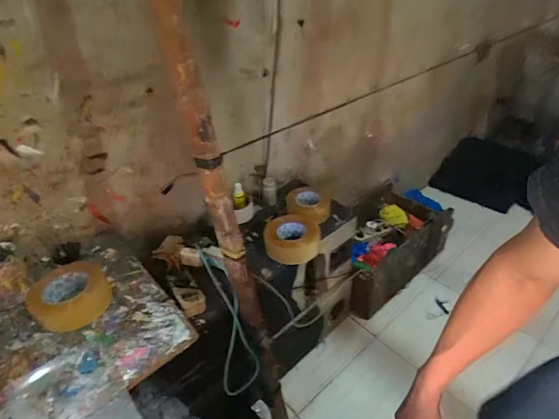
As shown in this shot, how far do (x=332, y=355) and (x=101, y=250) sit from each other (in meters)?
0.812

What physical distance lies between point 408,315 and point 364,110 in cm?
76.1

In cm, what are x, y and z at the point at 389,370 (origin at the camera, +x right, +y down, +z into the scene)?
(36.6, 53.2, 123.5)

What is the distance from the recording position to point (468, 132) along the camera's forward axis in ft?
5.813

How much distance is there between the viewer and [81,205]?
2.681 feet

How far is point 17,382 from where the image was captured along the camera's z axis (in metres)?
0.587

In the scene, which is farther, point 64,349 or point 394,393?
point 394,393

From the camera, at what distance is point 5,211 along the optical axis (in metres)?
0.726

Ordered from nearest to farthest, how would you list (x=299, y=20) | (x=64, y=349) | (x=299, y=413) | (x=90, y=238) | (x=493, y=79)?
(x=64, y=349) < (x=90, y=238) < (x=299, y=20) < (x=299, y=413) < (x=493, y=79)

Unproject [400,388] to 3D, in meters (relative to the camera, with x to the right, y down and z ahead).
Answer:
(0.388, 0.572, 1.192)

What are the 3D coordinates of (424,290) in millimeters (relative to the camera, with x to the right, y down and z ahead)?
(548, 306, 1404)

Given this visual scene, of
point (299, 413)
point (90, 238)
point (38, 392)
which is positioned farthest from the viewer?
point (299, 413)

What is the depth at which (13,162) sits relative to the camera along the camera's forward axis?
704 millimetres

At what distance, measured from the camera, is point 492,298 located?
1.518 feet

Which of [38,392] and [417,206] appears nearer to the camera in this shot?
[38,392]

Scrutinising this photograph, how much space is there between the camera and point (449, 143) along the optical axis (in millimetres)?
1731

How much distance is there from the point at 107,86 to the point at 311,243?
58.1cm

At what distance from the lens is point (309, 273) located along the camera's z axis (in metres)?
1.080

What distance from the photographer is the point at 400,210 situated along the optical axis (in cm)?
161.9

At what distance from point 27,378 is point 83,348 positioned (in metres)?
0.087

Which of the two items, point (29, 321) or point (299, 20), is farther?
point (299, 20)

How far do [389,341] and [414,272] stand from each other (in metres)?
0.291

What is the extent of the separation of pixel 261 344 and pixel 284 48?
0.813 metres
